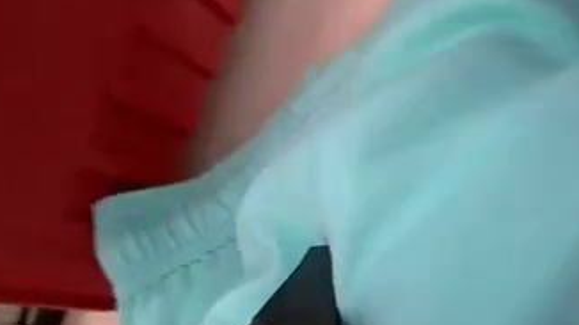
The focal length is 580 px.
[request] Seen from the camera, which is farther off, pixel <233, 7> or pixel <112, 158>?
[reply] Pixel <233, 7>
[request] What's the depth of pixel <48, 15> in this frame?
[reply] About 21.9 cm
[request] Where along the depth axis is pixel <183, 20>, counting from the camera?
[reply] About 28.2 cm
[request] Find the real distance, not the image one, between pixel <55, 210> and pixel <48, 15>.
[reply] About 7.7 cm
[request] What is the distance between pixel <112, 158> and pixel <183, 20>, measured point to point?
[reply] About 7.7 cm
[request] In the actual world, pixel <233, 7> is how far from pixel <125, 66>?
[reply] About 8.2 cm
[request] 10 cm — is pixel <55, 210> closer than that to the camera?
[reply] No
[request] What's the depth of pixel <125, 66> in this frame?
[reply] About 25.4 cm
